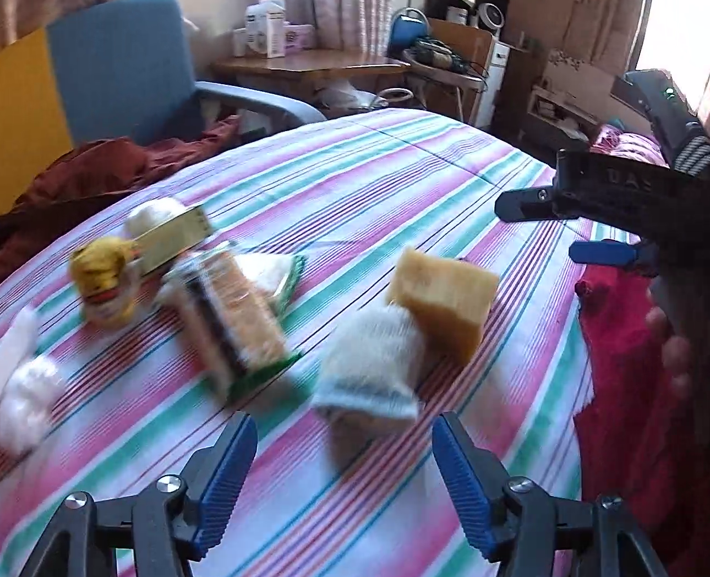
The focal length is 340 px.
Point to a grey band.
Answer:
[366,369]

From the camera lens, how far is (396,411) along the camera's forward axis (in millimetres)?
157

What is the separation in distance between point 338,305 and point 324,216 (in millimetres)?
115

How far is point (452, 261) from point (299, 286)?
11.8cm

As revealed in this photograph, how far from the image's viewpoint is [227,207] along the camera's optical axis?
328 millimetres

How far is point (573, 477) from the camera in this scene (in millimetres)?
162

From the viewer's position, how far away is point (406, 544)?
136 millimetres

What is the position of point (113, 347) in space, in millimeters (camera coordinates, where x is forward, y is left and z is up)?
(202, 178, -39)

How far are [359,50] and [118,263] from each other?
1419 mm

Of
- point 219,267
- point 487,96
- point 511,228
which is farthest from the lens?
point 487,96

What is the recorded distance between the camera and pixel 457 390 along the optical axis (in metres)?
0.21

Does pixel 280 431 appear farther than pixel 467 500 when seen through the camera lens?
Yes

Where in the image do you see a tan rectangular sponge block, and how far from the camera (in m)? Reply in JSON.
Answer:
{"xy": [442, 300], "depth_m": 0.188}

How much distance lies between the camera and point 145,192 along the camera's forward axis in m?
0.35

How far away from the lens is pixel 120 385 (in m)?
0.18

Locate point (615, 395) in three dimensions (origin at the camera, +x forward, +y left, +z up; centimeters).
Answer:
(19.3, -20.1, -7.4)

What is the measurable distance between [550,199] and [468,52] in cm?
208.4

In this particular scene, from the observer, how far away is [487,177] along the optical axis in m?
0.44

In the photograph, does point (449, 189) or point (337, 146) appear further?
point (337, 146)
